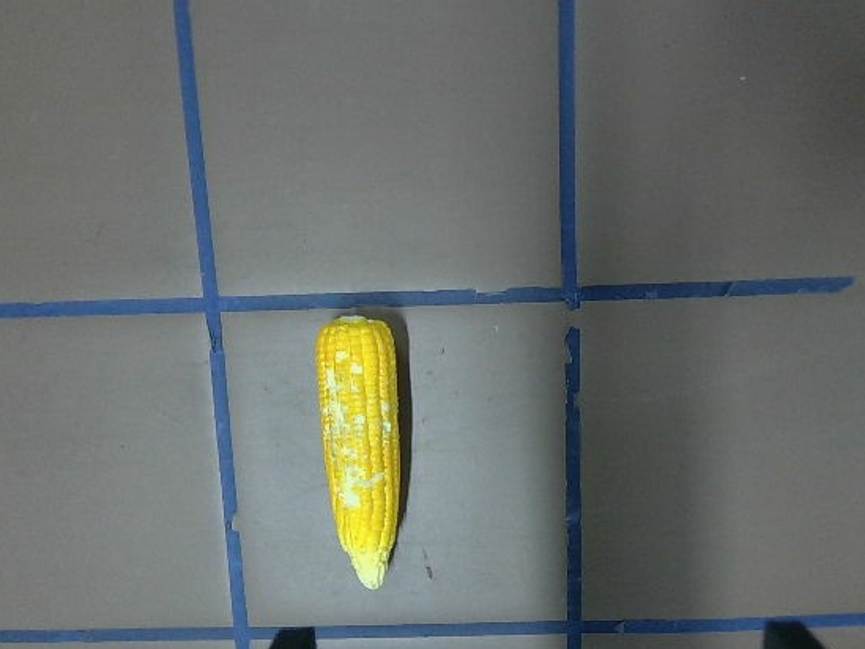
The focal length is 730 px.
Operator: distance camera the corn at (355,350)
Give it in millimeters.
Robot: Looks like 438 millimeters.
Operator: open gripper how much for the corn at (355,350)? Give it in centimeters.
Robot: Around 4.6 centimeters, I'd say.
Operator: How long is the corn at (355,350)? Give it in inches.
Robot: Around 7.0 inches long.
